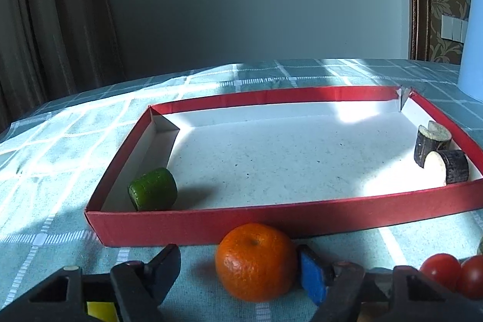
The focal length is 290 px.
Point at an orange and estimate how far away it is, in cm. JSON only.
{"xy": [255, 259], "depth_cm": 13.6}
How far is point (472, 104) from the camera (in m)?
0.353
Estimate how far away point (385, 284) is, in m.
0.086
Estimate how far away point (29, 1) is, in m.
0.623
